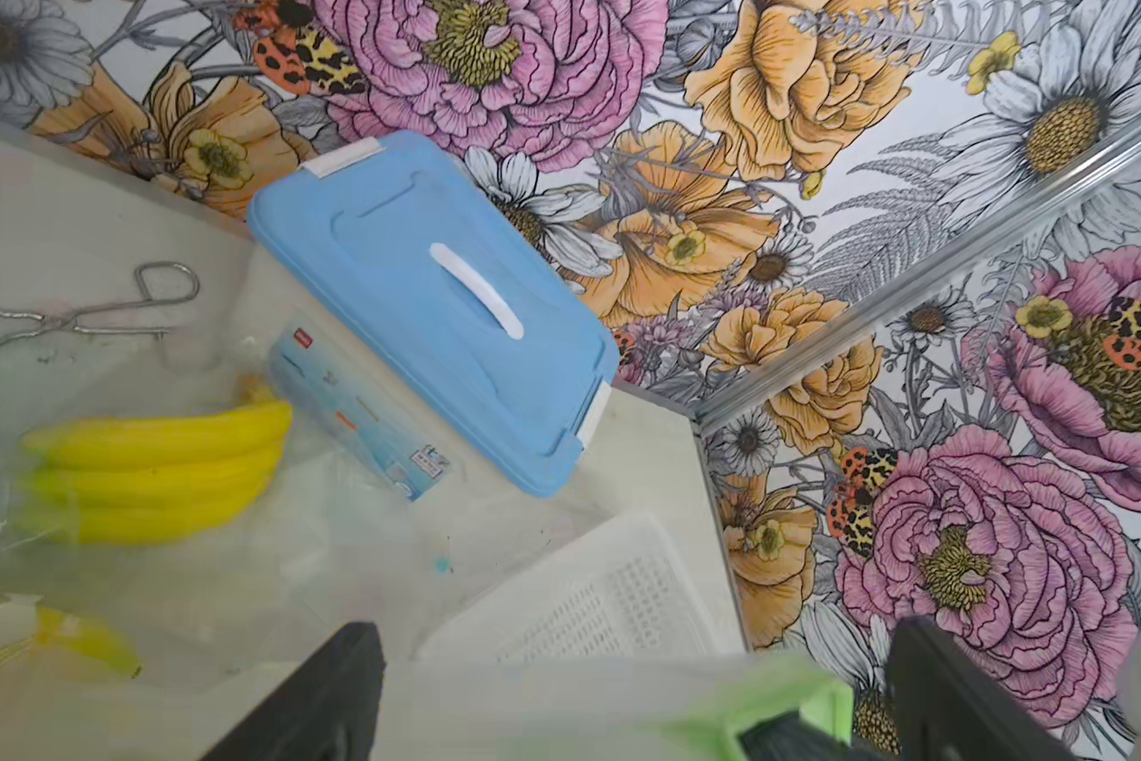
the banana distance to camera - 40.4 cm
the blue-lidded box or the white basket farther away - The white basket
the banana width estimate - 9.4 cm
